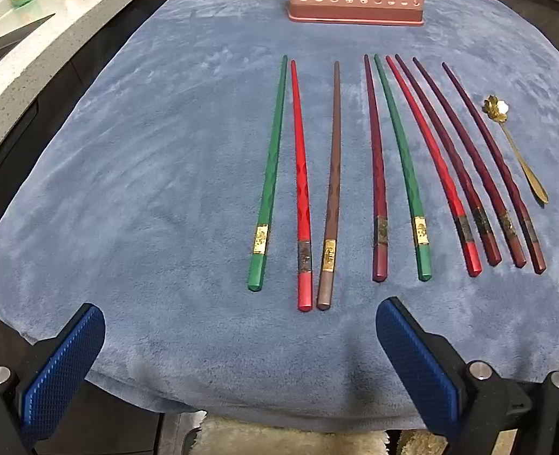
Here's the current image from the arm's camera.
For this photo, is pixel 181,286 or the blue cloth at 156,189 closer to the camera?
pixel 181,286
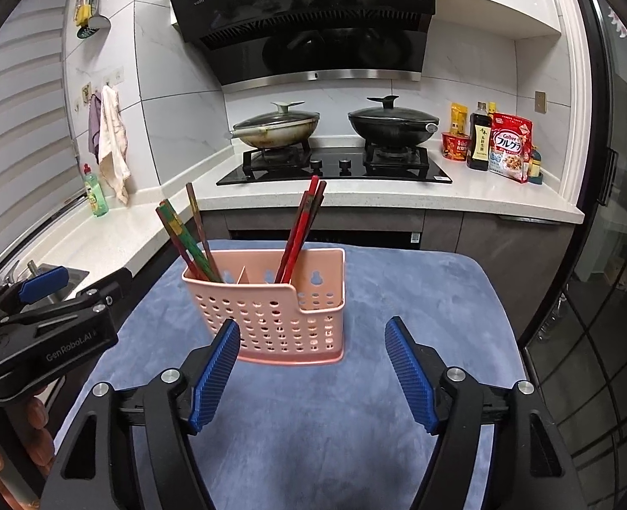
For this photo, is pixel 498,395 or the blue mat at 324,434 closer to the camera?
pixel 498,395
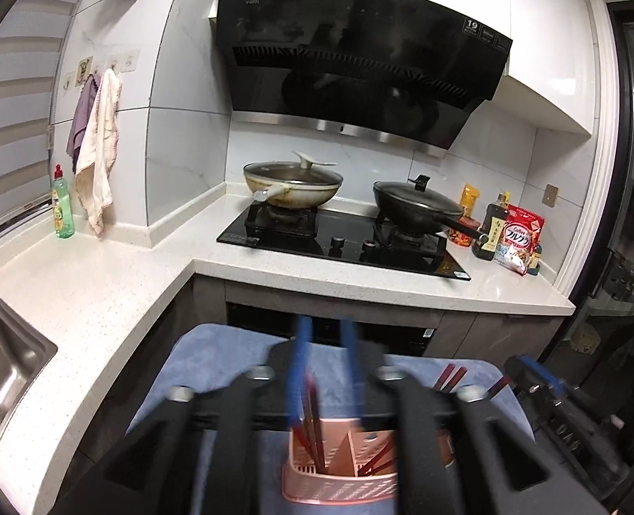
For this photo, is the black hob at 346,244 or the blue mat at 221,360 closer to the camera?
the blue mat
